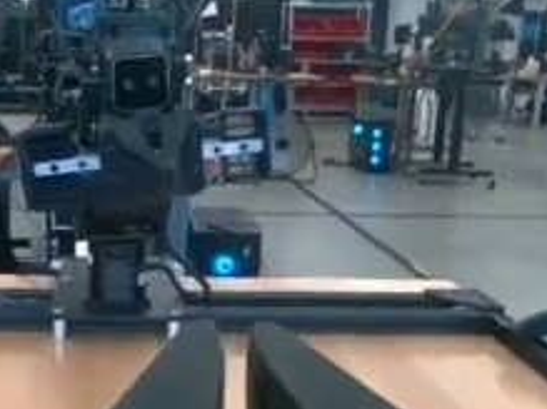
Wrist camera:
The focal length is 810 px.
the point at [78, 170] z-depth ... 22.9 in
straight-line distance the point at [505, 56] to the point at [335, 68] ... 44.6 in
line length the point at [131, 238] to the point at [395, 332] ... 11.1 in
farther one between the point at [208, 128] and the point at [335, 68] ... The point at [335, 68]
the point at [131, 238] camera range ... 29.5 in
